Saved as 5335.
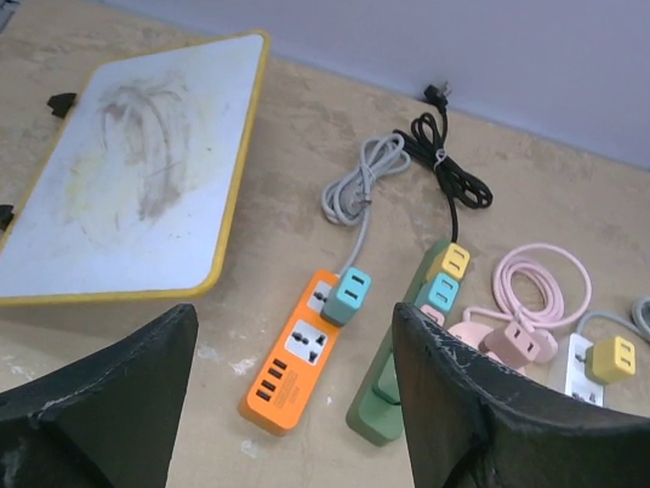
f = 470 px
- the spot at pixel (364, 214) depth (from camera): 54.7 cm
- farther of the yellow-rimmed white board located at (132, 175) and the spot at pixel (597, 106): The spot at pixel (597, 106)
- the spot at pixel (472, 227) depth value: 63.9 cm
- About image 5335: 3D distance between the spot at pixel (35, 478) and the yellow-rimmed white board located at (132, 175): 37.0 cm
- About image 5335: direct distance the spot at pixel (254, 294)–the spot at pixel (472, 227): 32.3 cm
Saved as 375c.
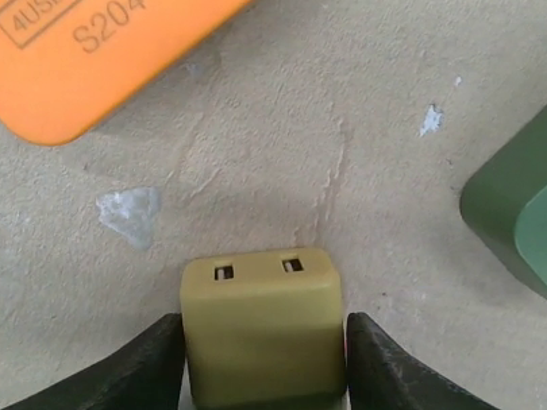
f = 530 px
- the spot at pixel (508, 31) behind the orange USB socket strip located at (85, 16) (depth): 4.0 cm
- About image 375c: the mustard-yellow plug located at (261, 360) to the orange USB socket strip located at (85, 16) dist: 8.5 cm
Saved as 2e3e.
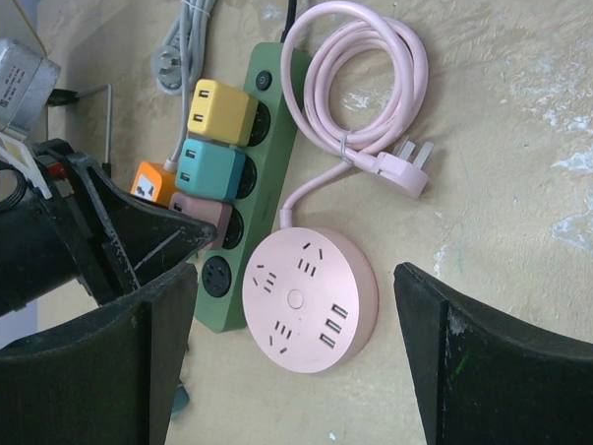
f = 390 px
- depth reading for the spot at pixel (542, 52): 22.4 cm
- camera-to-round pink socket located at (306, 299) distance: 28.2 cm
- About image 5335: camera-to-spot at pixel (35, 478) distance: 6.1 cm
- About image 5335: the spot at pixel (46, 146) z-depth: 48.1 cm
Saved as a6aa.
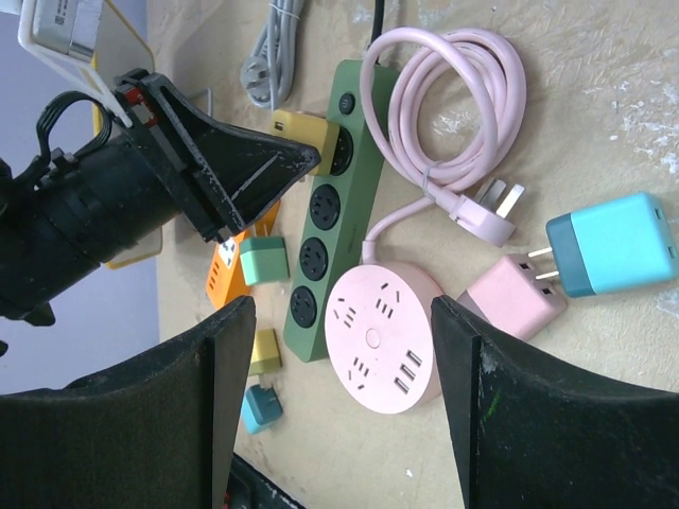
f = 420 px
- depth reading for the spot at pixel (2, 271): 20.4 cm
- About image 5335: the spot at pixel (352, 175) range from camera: 57.8 cm
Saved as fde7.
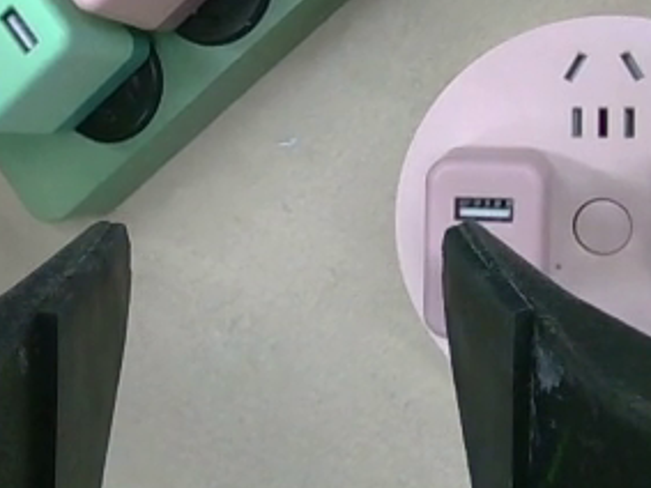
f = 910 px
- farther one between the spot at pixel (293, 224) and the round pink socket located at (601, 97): The spot at pixel (293, 224)
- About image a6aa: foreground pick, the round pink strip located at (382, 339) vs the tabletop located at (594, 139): The tabletop
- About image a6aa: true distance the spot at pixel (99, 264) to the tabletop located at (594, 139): 27.9 cm
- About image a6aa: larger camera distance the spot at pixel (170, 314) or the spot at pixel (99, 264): The spot at pixel (170, 314)
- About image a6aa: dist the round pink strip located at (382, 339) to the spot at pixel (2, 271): 22.2 cm
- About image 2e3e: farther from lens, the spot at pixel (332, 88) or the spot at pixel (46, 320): The spot at pixel (46, 320)
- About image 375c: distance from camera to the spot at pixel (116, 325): 15.1 cm
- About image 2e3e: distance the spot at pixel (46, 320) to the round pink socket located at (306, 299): 55.0 cm
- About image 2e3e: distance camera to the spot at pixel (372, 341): 28.0 cm
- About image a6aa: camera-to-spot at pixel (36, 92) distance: 65.5 cm
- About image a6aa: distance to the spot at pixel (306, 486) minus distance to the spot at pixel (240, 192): 16.2 cm
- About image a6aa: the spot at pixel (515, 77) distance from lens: 22.6 cm
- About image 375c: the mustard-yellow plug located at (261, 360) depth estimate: 12.9 cm
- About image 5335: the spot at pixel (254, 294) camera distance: 47.9 cm
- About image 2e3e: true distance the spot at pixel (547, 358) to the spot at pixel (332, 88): 28.1 cm
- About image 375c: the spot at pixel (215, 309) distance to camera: 12.6 cm
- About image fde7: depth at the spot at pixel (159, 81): 26.1 cm
